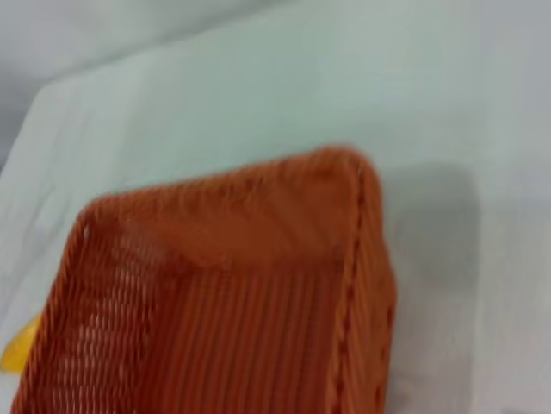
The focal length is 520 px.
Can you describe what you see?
A blurry view of an empty-looking reddish-brown basket on a pale surface, with part of something yellow showing beside it.
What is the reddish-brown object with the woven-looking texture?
A basket
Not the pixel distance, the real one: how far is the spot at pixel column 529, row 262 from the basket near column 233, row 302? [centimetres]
23.1 centimetres
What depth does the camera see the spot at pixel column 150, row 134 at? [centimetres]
61.1 centimetres
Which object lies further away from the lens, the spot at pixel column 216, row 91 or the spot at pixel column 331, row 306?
the spot at pixel column 216, row 91
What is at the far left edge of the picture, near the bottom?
Something yellow, partly hidden
